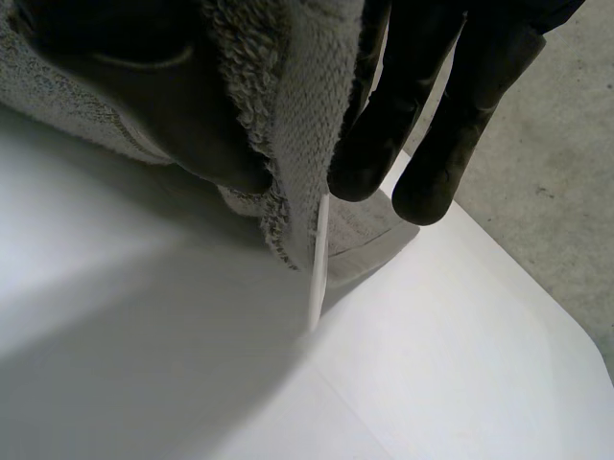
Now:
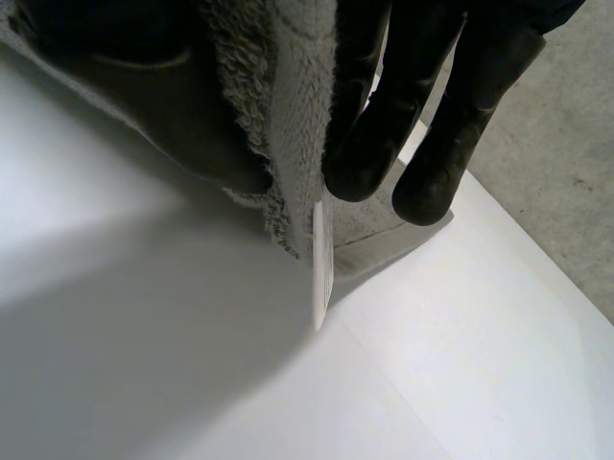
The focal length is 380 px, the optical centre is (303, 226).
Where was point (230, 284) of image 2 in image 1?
[180, 319]
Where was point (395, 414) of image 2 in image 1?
[354, 441]
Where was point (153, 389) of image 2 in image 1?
[91, 439]
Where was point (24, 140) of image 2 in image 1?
out of view
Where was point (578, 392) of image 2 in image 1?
[545, 399]
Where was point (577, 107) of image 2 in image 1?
[534, 119]
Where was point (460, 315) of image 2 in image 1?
[425, 332]
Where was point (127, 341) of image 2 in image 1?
[63, 390]
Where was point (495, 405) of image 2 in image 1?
[460, 422]
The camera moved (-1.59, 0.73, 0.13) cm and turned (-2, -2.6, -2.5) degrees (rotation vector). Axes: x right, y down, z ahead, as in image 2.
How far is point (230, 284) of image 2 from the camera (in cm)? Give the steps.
Match in image 1: (180, 319)
Lens distortion: small
Without the rotation = (180, 319) rotated by (2, 2.6, 2.5) degrees = (196, 299)
Shift in x = 196 - 230 = -34 px
Pixels from centre = 196 - 303 = -107 px
Depth = (focal length · move right - pixels from centre · move ahead) / shift = (380 · (-1.59) - (-107) · 0.13) / (-34) = (-604.2 - (-13.91)) / (-34) = -590.29 / (-34) = 17.4 cm
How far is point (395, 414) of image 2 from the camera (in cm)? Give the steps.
Match in image 1: (354, 441)
Lens distortion: small
Without the rotation = (354, 441) rotated by (2, 2.6, 2.5) degrees = (361, 427)
Shift in x = 361 - 395 = -34 px
Pixels from centre = 361 - 303 = 58 px
Depth = (focal length · move right - pixels from centre · move ahead) / shift = (380 · (-1.59) - 58 · 0.13) / (-34) = (-604.2 - 7.54) / (-34) = -611.74 / (-34) = 18.0 cm
